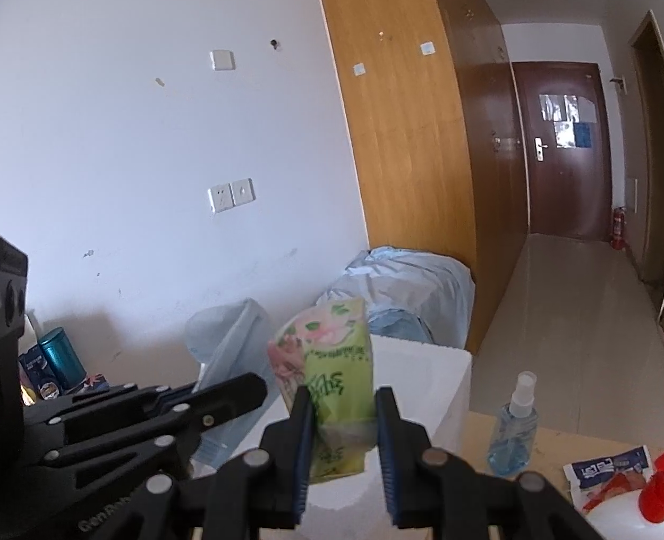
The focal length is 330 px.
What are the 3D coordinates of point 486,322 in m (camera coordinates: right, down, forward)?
(0.877, 0.283, 1.687)

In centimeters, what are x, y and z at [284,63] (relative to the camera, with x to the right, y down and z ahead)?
(-20.9, -89.9, 119.2)

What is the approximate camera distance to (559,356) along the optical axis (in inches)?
53.69

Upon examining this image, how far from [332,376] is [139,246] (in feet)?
3.066

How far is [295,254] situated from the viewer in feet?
4.383

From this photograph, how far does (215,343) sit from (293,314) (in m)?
1.171

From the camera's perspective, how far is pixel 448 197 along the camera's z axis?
1.387 m

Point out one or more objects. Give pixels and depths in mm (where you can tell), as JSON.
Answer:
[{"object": "soft green tissue pack", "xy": [335, 376], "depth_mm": 107}, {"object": "red-topped pump bottle", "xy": [645, 503]}, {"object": "foam box", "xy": [427, 376], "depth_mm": 232}, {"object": "clear spray bottle", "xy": [512, 426]}]

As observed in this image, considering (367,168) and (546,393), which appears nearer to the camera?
(546,393)

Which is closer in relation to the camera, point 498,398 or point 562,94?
point 498,398

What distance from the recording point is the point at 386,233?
1665mm

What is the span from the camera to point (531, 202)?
124.82 inches

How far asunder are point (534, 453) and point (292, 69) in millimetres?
1505

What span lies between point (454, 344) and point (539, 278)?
1461mm

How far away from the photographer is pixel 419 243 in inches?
61.64

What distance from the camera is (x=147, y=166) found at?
0.835 metres

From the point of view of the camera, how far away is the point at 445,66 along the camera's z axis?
3.736 feet

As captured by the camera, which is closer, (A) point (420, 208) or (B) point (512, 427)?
(B) point (512, 427)
